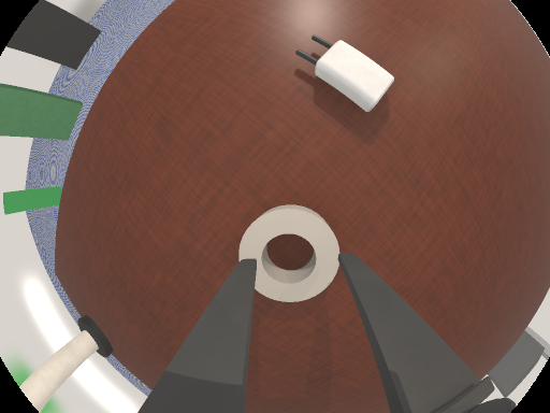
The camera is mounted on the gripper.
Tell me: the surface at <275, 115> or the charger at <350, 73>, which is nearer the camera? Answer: charger at <350, 73>
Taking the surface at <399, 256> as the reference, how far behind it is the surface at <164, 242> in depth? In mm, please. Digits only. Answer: 22
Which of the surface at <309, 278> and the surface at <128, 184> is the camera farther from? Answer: surface at <128, 184>
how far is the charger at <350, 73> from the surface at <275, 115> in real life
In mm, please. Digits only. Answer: 56
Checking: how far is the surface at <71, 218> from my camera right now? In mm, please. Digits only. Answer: 164
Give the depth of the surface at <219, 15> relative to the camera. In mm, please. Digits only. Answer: 111
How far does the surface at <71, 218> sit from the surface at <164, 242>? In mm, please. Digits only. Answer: 193
